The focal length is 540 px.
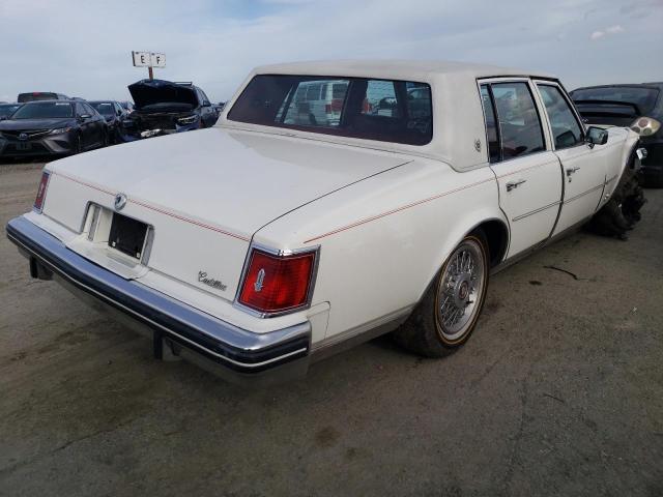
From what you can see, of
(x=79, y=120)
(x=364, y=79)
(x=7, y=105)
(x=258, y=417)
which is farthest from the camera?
(x=7, y=105)

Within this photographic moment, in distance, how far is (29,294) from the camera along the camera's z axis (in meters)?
3.76

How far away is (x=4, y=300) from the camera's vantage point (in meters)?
3.66

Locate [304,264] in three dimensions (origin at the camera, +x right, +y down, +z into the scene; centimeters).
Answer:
(-10, 6, 204)

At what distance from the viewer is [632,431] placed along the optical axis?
246cm

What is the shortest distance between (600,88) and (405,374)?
274 inches

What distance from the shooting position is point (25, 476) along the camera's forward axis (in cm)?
210

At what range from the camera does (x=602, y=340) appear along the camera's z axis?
10.9 feet

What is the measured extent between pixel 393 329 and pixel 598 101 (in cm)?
645

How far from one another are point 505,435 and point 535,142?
2.04 meters

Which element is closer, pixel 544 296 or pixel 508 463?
pixel 508 463

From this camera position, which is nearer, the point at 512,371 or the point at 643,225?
the point at 512,371

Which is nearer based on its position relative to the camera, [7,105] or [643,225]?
[643,225]

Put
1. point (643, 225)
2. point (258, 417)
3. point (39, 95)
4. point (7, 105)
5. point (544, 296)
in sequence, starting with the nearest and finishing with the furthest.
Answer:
1. point (258, 417)
2. point (544, 296)
3. point (643, 225)
4. point (7, 105)
5. point (39, 95)

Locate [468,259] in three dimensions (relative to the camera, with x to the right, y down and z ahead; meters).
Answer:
(0.79, 0.06, 3.10)

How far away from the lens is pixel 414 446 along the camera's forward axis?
7.66 feet

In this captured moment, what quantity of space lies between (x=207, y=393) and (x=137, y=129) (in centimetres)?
975

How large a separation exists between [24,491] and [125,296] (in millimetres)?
810

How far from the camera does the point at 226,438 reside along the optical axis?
2.37 m

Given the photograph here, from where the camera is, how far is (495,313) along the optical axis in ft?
12.1

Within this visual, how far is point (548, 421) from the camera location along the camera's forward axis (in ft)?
8.28

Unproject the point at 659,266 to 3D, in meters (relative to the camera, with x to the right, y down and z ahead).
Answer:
(2.82, 0.16, 4.64)

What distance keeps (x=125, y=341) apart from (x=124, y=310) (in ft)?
2.98
